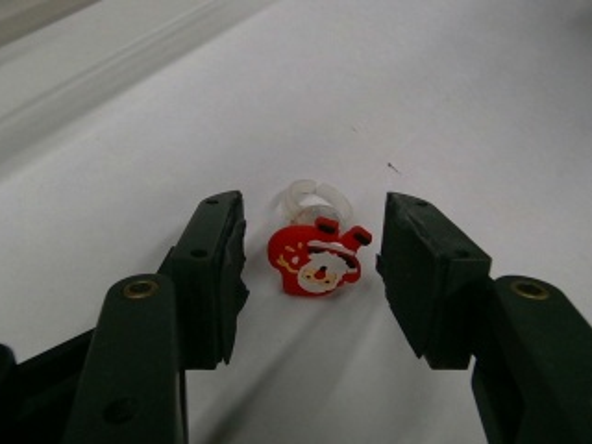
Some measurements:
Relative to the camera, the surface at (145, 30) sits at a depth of 14 centimetres.
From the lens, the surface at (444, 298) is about 7 centimetres away.
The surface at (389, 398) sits 10 centimetres from the camera.
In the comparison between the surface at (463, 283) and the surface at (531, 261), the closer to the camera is the surface at (463, 283).
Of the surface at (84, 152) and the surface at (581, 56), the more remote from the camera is the surface at (581, 56).
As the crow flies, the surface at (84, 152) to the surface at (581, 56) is 21 centimetres.
